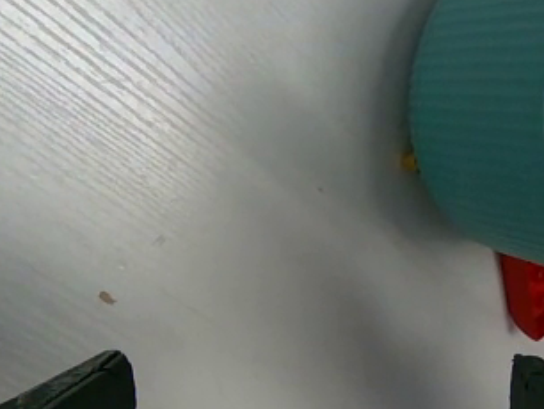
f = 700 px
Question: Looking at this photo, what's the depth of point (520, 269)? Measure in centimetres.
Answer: The camera is 36.3cm from point (520, 269).

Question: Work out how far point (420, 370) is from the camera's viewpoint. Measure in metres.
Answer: Maybe 0.354m.

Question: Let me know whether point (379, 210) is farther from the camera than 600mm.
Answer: no

